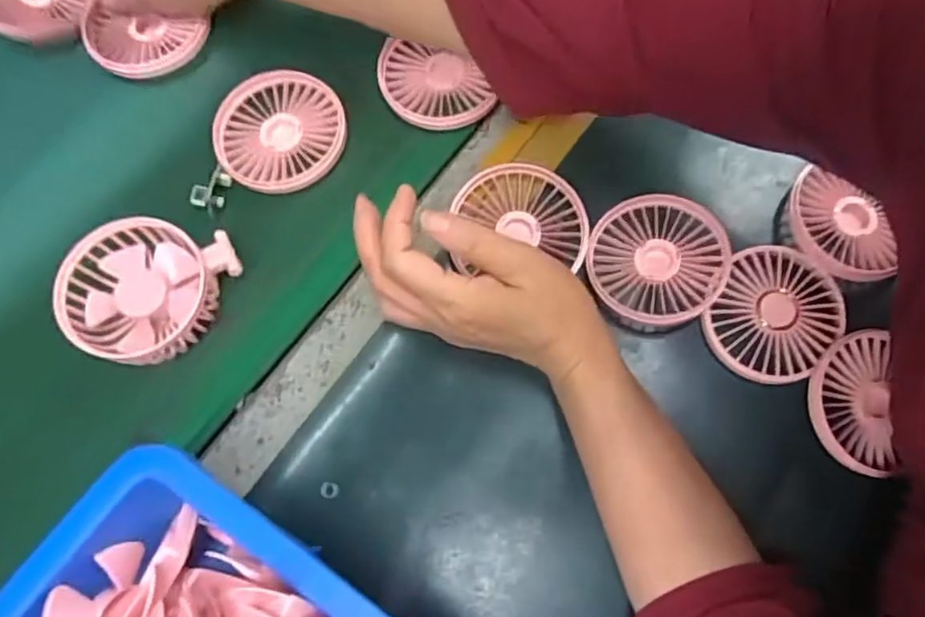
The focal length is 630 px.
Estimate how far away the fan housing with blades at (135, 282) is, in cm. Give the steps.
Edges: (56, 274), (242, 274)
Physical size ≈ 11.8 cm
Size in the image = 242 - 56 = 186 px
Depth = focal length · physical size / size in the image = 630 · 11.8 / 186 = 40.0 cm
